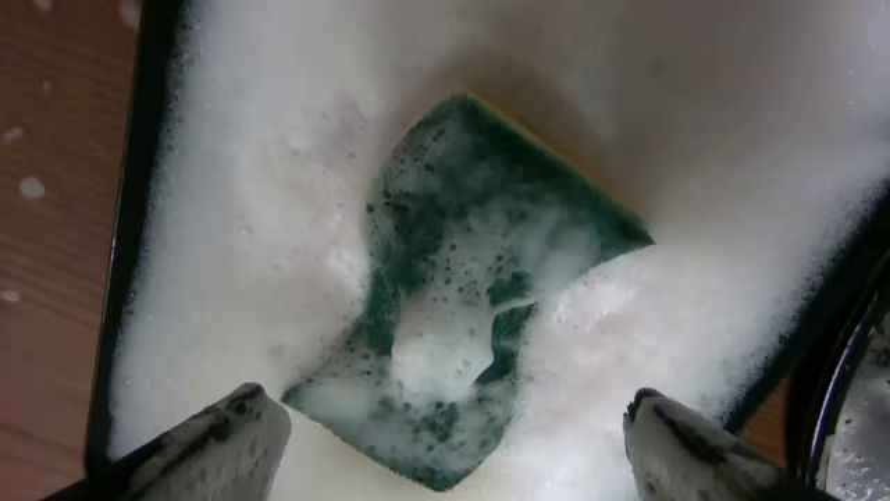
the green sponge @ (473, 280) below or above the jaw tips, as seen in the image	above
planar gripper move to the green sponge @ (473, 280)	0.8 cm to the right; 0.4 cm up
